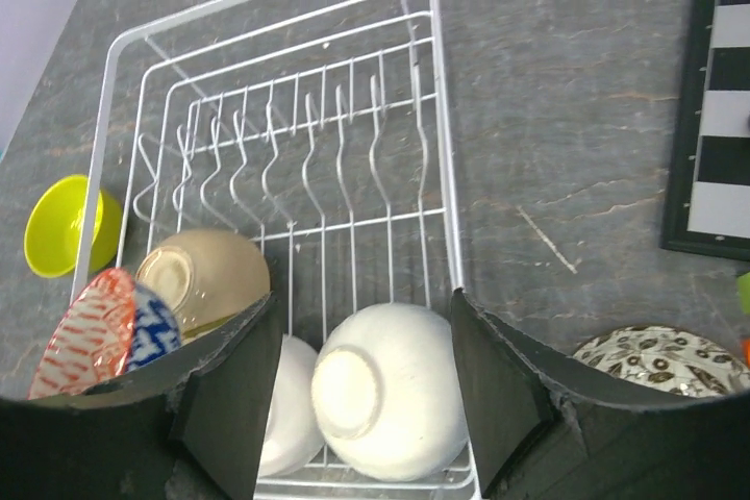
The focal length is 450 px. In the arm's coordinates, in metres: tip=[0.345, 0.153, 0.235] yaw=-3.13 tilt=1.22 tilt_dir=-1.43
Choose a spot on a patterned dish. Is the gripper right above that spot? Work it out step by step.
Patterned dish: pixel (656, 356)
Where the gripper would land: (463, 355)
Error right in the picture ≈ 0.127 m
Error up in the picture ≈ -0.006 m
Picture right, in the arm's axes = (cos(yaw), sin(yaw)) = (cos(-3.13), sin(-3.13)) = (-1.000, -0.012)
Picture up, in the arm's axes = (-sin(yaw), cos(yaw)) = (0.012, -1.000)
Move = error right × picture right + error up × picture up = 0.127 × (-1.000, -0.012) + (-0.006) × (0.012, -1.000) = (-0.127, 0.004) m
Goal = tip + move = (0.345, 0.153) + (-0.127, 0.004) = (0.218, 0.157) m
Length of the move = √((-0.127)² + 0.004²) = 0.127 m
Lined up (within 0.02 m)? 0.127 ≥ 0.02, so no
